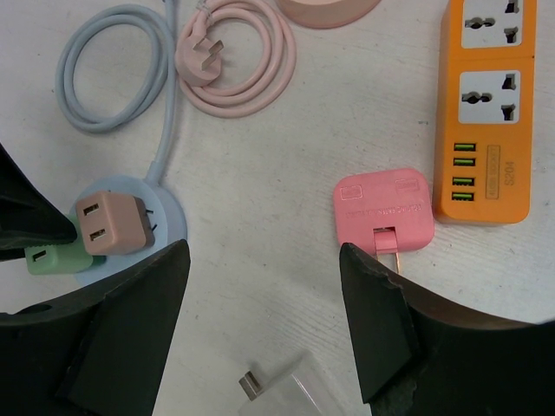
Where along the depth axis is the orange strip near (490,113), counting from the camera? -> approximately 8.2 inches
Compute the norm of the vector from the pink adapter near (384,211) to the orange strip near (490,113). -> approximately 3.5 inches
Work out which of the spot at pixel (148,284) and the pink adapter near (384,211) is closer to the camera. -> the spot at pixel (148,284)
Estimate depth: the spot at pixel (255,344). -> approximately 10.4 inches
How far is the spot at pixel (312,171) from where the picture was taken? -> approximately 10.4 inches
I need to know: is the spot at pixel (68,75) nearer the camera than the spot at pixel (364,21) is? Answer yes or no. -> no
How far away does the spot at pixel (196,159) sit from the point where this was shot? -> approximately 11.5 inches
